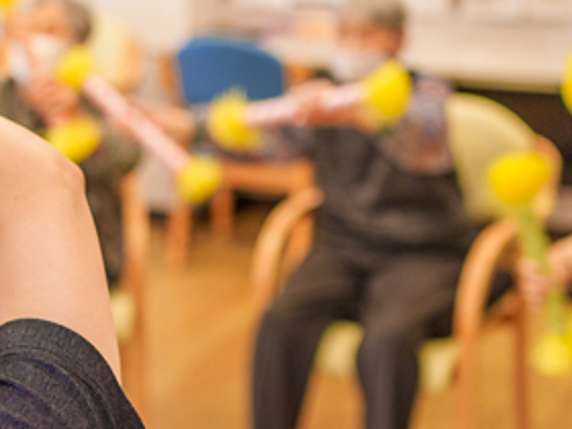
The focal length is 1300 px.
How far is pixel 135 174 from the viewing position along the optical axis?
303cm

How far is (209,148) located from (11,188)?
366cm

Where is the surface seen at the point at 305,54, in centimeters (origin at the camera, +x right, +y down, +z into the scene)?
(6, -55, 450)

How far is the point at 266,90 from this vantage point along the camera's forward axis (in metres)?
4.25

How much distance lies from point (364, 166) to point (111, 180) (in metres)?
0.57

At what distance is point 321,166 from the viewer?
2965mm

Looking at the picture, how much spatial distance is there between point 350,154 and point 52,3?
2.59 ft

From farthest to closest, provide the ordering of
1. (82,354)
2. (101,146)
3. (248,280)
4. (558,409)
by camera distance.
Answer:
(248,280), (558,409), (101,146), (82,354)

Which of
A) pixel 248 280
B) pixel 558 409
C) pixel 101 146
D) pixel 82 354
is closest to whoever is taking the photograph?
pixel 82 354

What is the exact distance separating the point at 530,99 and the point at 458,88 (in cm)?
25

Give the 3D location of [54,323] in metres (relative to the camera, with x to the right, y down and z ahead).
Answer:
(-0.14, 0.07, 0.78)

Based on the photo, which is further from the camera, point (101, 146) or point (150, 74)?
point (150, 74)

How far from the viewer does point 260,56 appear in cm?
423

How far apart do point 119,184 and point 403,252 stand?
656 mm

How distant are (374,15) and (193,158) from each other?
53 cm

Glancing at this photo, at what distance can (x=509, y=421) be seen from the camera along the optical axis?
11.0ft

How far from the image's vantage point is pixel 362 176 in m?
2.94

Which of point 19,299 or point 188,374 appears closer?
point 19,299

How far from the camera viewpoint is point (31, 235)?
807 millimetres

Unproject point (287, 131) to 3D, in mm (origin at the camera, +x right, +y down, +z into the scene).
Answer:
(1, -188, 2968)

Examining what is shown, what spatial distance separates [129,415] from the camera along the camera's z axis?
802mm

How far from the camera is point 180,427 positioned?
3.25 m

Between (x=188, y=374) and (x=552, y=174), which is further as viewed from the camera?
(x=188, y=374)
